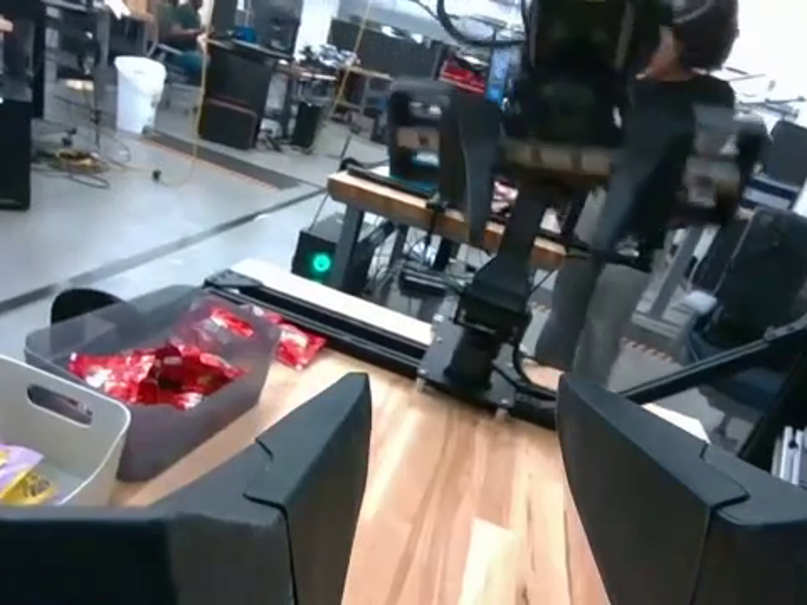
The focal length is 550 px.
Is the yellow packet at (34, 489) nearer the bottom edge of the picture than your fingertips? yes
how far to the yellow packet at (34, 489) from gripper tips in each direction 28.5 centimetres to the left, 19.7 centimetres down and 21.8 centimetres forward
